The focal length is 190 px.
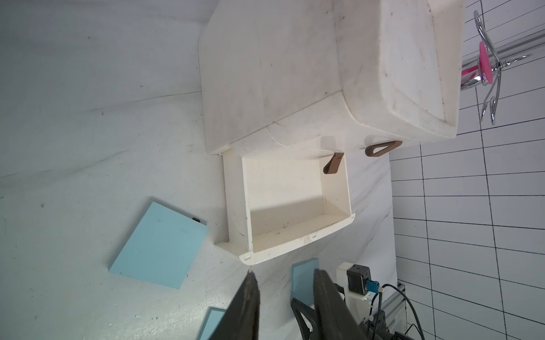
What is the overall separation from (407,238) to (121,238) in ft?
2.777

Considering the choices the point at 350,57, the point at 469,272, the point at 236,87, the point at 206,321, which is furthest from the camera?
the point at 469,272

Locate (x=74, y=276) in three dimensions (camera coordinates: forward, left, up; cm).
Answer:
(18.7, 20.3, -9.7)

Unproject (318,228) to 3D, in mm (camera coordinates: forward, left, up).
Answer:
(328, -63, -93)

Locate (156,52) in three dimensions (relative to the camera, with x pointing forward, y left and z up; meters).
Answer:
(0.250, 0.164, 0.146)

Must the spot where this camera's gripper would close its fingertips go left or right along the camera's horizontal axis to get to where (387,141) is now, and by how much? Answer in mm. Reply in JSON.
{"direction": "right", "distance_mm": 126}

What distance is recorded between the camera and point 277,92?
0.516 feet

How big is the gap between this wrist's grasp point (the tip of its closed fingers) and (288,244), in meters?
0.186

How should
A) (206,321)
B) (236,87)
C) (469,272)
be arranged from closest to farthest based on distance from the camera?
(236,87) < (206,321) < (469,272)

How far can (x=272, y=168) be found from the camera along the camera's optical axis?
0.345m

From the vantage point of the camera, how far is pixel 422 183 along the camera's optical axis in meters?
0.703

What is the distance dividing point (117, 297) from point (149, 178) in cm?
12.3

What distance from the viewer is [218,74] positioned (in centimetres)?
24.0

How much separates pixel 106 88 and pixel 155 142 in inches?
2.78

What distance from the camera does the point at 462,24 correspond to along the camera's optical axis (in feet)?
0.859

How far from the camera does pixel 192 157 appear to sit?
26.8 centimetres

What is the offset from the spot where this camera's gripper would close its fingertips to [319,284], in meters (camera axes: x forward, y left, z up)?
(-0.013, -0.016, 0.005)

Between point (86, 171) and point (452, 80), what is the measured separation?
467mm

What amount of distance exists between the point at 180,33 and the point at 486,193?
861 mm

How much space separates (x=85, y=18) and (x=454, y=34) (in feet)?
1.511

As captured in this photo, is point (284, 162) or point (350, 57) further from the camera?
point (284, 162)

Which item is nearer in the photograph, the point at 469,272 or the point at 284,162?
the point at 284,162

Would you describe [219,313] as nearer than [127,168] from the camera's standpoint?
No

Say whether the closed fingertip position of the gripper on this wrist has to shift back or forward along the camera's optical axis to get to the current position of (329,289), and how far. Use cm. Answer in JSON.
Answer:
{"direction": "back", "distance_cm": 1.8}

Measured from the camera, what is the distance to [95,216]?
0.200m

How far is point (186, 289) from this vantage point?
249 millimetres

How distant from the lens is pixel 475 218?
59.1cm
